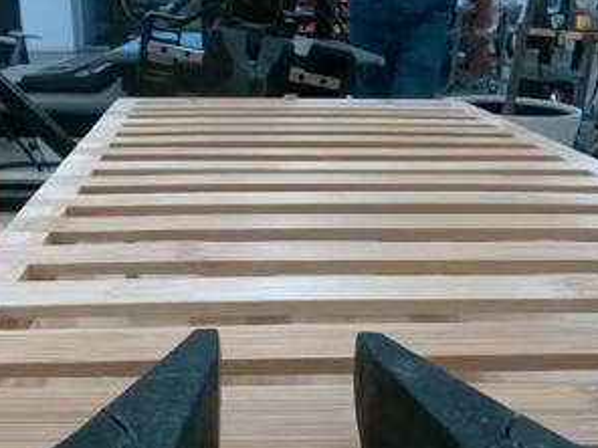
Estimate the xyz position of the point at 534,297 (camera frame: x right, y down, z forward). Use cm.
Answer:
(5.7, 1.8, 16.7)

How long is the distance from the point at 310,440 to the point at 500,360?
4.9 centimetres

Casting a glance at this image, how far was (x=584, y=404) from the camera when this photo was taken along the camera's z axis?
12.5cm

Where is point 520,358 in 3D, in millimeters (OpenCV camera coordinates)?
(45, 28, 140)

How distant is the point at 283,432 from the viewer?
0.371 feet

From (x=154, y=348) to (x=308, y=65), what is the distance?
1.585 feet

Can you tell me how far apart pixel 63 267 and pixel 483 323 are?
0.358 ft

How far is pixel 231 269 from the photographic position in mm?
178

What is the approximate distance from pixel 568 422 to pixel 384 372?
0.04 meters

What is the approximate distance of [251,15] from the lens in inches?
22.35

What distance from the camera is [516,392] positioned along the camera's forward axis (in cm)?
12.8

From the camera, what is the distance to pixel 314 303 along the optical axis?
0.16 metres

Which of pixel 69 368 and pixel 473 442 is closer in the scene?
pixel 473 442

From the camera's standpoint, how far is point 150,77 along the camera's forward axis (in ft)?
1.86

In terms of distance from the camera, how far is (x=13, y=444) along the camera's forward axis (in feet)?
0.34

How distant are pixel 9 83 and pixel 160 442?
0.81m

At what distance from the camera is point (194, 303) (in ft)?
0.51

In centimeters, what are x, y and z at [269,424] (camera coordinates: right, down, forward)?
(-0.5, 3.6, 11.5)

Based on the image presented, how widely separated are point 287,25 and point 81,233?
425mm
